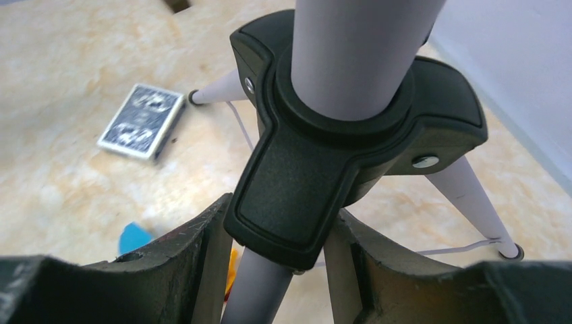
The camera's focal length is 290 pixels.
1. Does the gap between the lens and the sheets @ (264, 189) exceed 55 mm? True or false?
No sheets in view
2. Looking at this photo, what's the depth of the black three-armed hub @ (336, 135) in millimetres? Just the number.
100
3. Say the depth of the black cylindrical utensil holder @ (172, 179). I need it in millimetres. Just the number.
No black cylindrical utensil holder in this image
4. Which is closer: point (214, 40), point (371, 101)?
point (371, 101)
